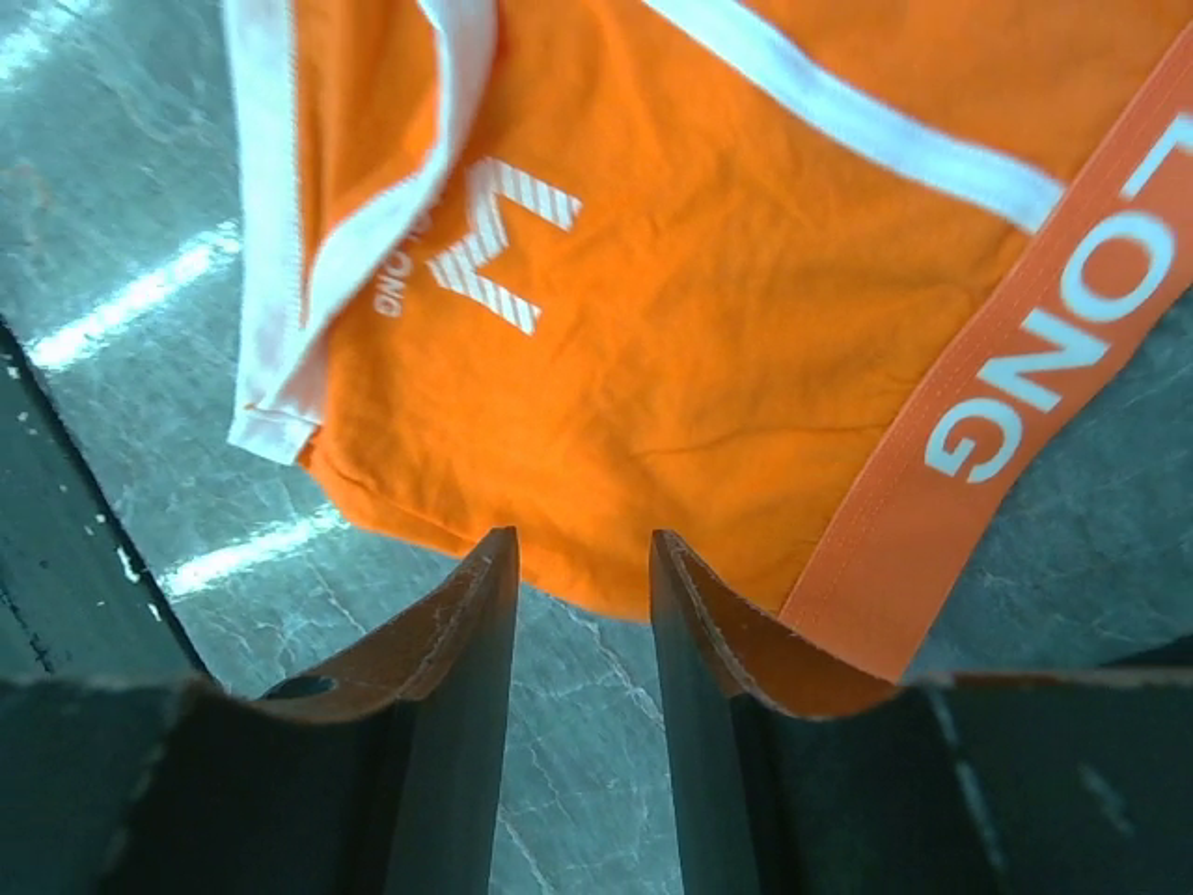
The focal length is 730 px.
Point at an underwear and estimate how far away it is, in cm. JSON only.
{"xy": [759, 278], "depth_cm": 15.8}
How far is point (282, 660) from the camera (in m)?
0.241
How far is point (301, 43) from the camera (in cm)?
17.1
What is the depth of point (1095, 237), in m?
0.138
